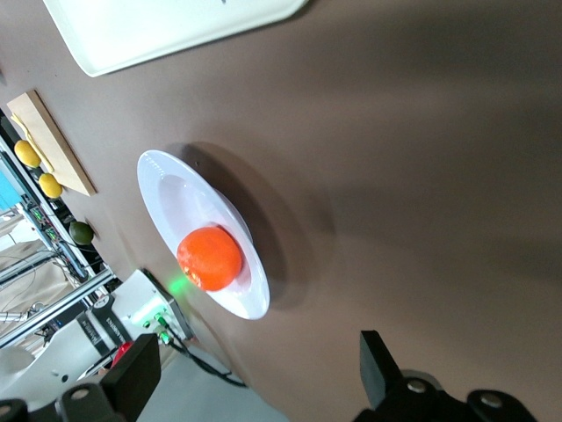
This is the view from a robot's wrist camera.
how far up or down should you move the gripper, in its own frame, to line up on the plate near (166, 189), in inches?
up: 2.3
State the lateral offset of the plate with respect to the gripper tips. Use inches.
left: 4.9
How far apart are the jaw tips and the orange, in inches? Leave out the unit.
8.0
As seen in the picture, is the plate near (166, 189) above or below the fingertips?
above
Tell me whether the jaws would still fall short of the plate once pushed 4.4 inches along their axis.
yes
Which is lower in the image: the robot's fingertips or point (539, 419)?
point (539, 419)
